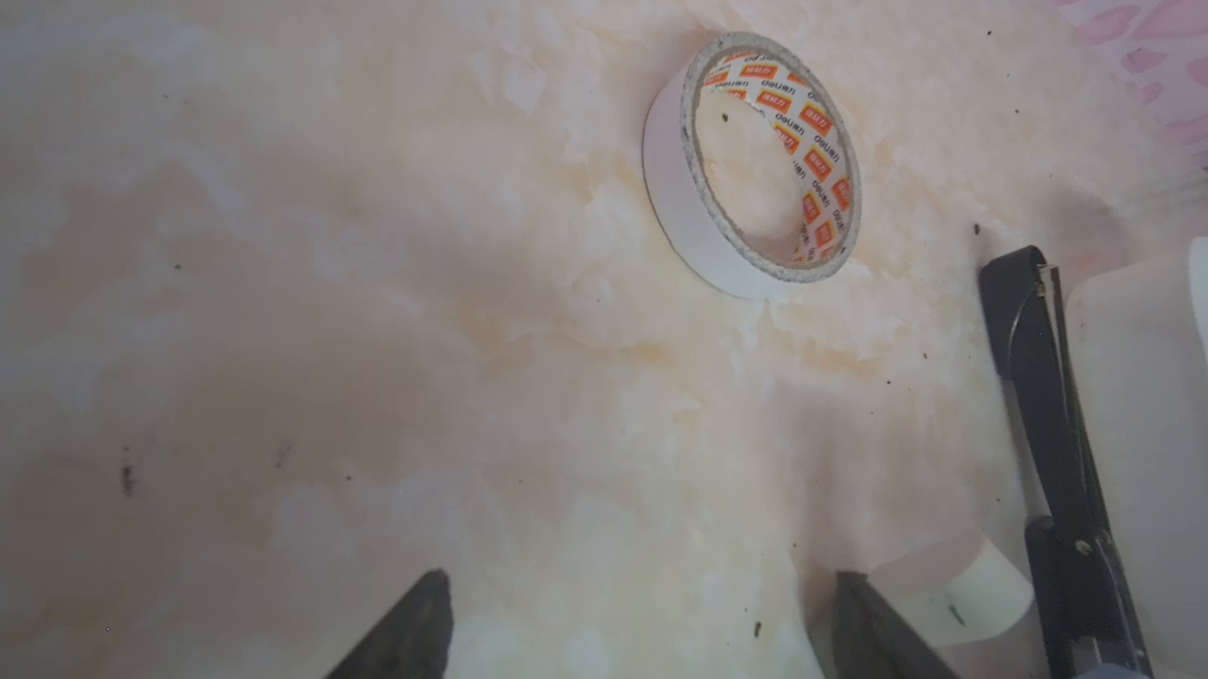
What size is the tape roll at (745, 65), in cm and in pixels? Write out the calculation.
Physical size ≈ 8.5 cm
Edges: (705, 46), (793, 288)
Apparent size = sqrt((793 - 705)^2 + (288 - 46)^2) = 258 px
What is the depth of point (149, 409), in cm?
11.0
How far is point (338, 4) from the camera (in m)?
0.144
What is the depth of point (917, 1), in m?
0.316
